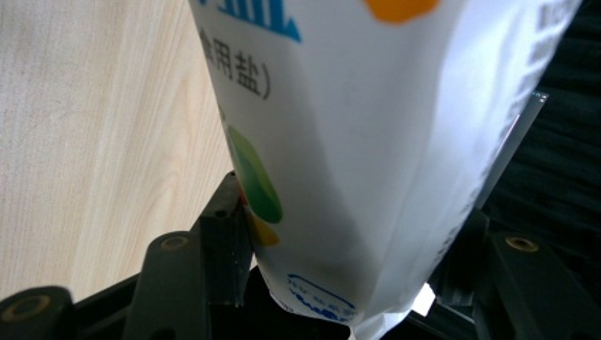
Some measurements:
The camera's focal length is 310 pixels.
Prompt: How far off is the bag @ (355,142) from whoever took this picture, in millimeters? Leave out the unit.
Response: 51

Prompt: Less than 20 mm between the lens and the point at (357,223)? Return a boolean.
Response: false

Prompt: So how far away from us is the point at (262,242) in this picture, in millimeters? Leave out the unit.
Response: 81

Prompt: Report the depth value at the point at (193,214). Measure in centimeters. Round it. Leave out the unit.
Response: 29

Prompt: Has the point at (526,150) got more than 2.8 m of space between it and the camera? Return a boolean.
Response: false

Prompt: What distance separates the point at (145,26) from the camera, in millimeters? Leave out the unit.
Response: 171

